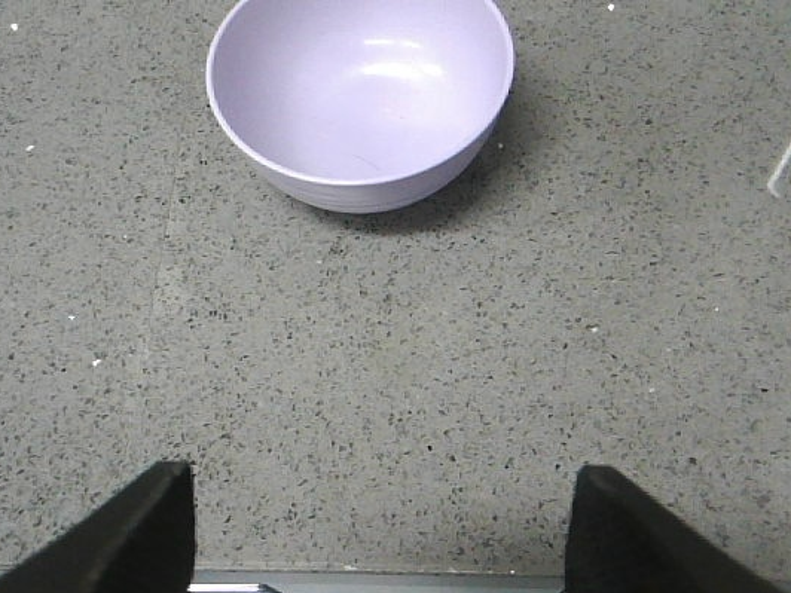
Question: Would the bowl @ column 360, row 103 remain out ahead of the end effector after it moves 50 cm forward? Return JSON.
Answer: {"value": false}

